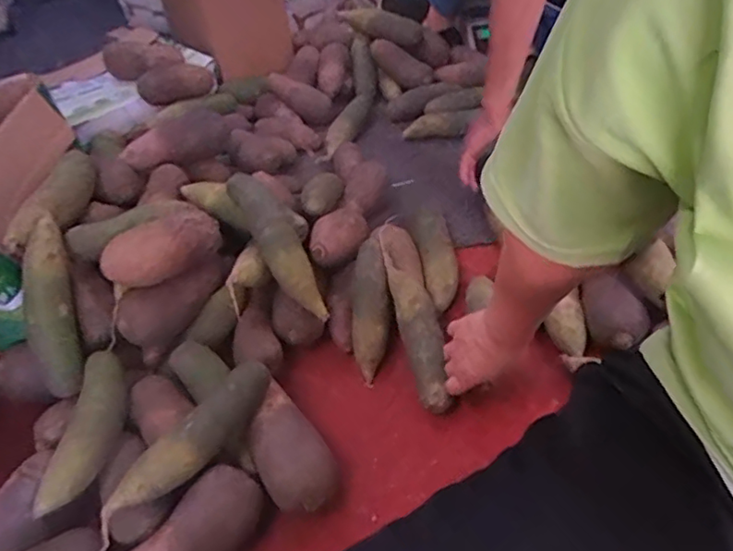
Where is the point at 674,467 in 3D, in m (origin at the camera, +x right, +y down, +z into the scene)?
(0.145, 0.090, 0.278)

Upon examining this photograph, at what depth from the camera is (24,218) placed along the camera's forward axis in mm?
782

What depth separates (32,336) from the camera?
70.4 centimetres

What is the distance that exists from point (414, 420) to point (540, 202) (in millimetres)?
442

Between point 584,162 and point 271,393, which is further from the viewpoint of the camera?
point 271,393

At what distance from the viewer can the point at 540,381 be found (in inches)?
30.01

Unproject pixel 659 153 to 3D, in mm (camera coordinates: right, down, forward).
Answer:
(122, -51, 245)

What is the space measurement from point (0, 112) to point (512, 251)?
2.812 feet

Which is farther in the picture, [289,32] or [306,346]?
[289,32]

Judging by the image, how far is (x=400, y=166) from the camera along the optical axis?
1.100m

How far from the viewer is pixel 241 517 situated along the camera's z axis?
1.999 feet

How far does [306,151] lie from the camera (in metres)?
1.178

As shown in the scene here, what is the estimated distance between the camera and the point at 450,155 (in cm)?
112.8

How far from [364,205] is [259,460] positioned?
1.594 ft

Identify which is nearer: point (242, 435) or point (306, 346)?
point (242, 435)

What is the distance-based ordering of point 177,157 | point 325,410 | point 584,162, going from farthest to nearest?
1. point 177,157
2. point 325,410
3. point 584,162

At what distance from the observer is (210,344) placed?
78.0 cm

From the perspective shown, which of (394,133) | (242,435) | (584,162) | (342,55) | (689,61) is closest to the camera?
(689,61)

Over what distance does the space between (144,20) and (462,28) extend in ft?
3.702

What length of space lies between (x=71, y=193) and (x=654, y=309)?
2.668 feet

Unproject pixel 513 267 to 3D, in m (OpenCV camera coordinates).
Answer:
(0.130, -0.007, 0.520)

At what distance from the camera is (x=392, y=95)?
130.0 centimetres

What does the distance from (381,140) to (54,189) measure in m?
0.626
